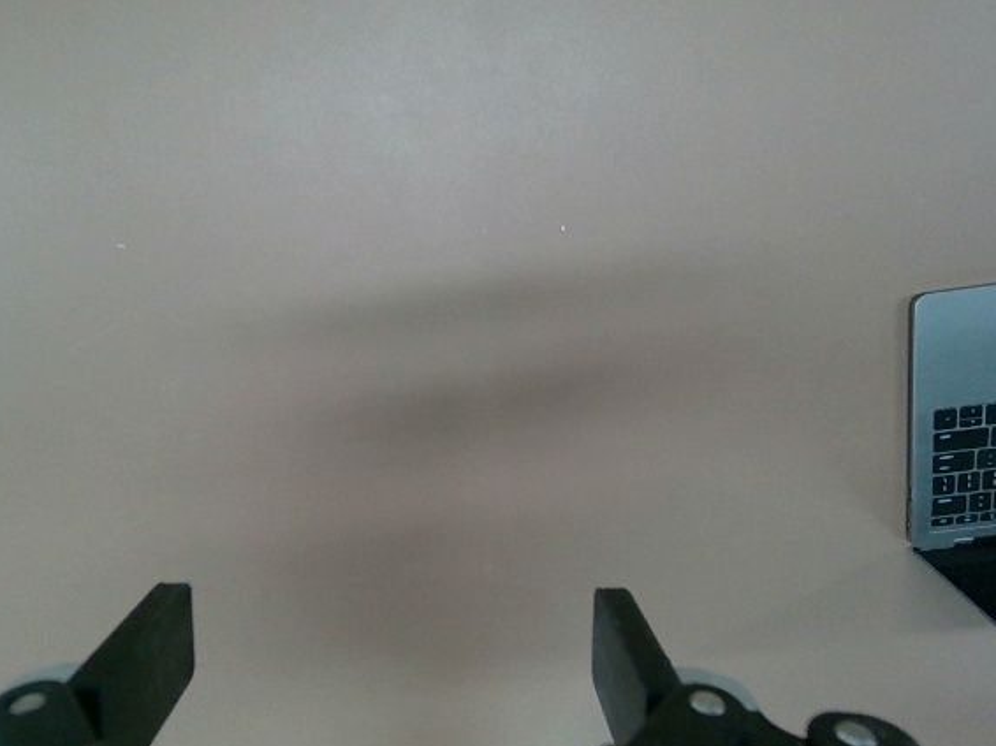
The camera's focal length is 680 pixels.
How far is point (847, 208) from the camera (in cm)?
48.8
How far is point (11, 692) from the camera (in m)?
0.104
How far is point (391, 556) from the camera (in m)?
0.560
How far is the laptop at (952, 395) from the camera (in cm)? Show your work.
Real size ≈ 22.1 cm
Opposite edges: (952, 289), (952, 581)
Size in pixels = 581 − 289 = 292 px
Depth = focal length × real size ÷ size in pixels = 680 × 22.1 ÷ 292 = 51.5 cm
